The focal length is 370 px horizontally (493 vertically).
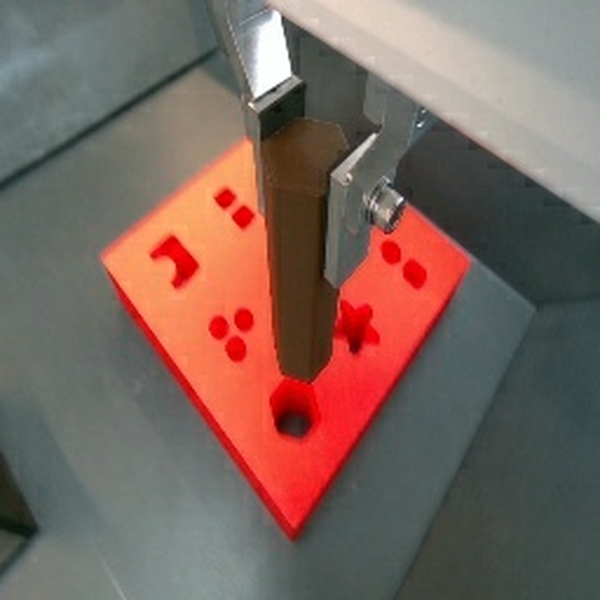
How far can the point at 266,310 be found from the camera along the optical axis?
29.2 centimetres

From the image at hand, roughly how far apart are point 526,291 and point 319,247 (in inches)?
12.74

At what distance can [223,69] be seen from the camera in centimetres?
51.7

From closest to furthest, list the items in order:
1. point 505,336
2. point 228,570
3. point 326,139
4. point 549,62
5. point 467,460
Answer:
point 549,62, point 326,139, point 228,570, point 467,460, point 505,336

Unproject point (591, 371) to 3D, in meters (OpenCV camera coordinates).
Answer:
(0.230, 0.042, 0.279)

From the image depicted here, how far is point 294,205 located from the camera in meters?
0.123

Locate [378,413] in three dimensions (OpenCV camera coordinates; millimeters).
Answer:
(73, 73, 312)

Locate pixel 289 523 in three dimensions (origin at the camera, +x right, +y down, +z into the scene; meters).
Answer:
(-0.002, 0.106, 0.231)

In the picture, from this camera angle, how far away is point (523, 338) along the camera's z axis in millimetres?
347

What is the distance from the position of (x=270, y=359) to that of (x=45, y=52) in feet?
1.309

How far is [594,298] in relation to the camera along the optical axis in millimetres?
326

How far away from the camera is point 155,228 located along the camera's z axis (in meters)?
0.324

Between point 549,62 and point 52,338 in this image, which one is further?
point 52,338

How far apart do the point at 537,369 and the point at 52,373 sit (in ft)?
1.381

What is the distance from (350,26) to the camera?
3.21 inches

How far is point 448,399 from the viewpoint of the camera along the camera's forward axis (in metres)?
0.320

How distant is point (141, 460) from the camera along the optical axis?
0.289 metres

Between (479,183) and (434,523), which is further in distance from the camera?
(479,183)

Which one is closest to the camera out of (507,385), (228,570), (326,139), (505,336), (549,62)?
(549,62)

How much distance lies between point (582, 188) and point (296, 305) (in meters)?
0.109

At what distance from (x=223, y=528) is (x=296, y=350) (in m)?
0.153

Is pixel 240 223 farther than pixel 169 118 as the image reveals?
No

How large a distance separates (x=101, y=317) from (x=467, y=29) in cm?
35.1
